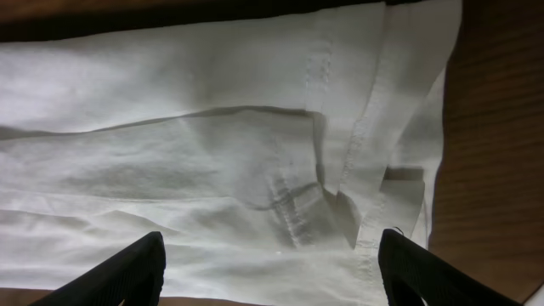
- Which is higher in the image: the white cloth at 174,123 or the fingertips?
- The white cloth at 174,123.
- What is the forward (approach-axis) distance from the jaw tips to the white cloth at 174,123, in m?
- 0.034 m.
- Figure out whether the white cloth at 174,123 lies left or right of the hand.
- Left.
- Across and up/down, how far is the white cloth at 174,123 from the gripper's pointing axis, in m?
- 0.038 m left, 0.035 m up.
